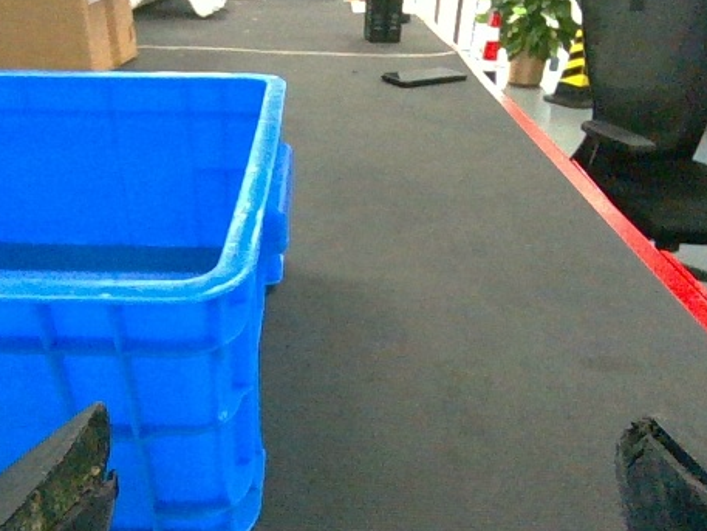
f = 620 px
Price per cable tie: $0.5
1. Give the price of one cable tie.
One cable tie costs $0.5.
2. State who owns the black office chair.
The photo can't tell me who owns the chair.
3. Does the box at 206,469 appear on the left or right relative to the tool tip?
Left.
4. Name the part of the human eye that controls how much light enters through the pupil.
The iris controls how much light enters through the pupil.
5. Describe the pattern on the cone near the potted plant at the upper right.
It has black and yellow stripes.
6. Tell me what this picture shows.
A large blue plastic bin stands on a dark grey floor edged by a red line, with a black office chair and a potted plant off to the right and a cardboard box behind the bin.
